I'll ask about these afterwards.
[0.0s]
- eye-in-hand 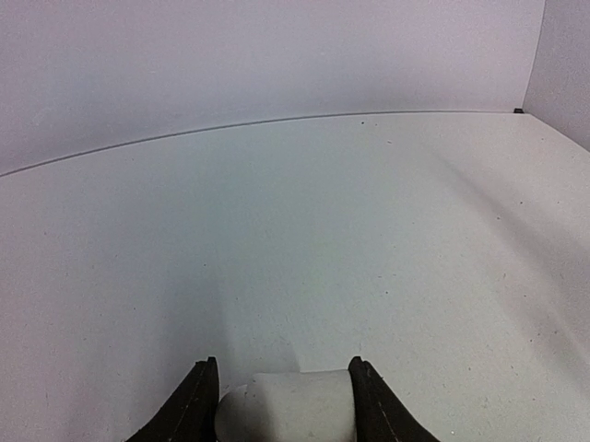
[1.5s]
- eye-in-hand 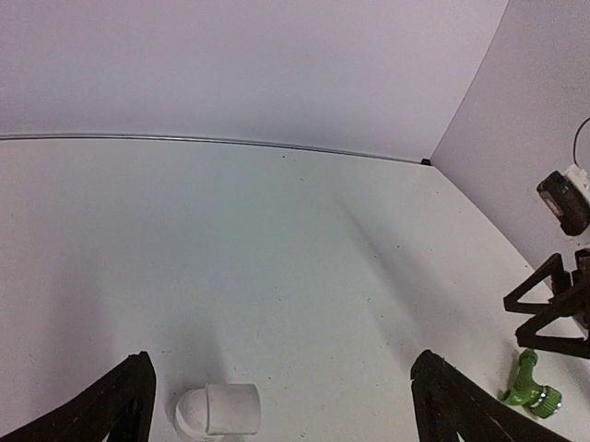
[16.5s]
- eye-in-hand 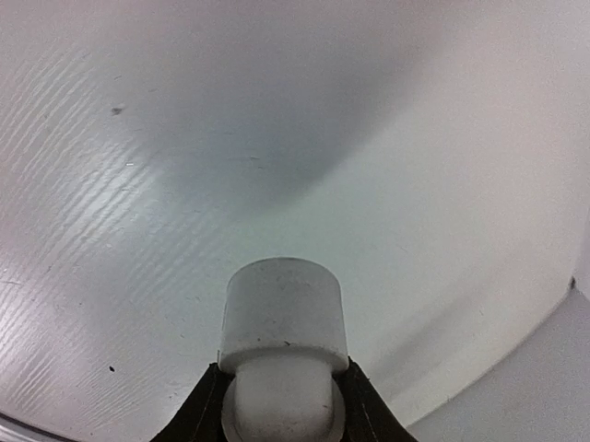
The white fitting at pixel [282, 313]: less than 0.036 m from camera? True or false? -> False
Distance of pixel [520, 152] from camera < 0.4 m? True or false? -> True
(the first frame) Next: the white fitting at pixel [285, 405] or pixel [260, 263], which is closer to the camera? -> white fitting at pixel [285, 405]
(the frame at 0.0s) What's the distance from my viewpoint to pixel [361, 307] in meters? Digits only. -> 0.192
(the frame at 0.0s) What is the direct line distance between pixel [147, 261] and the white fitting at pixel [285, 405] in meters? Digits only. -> 0.186
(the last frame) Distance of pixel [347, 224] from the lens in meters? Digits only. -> 0.169
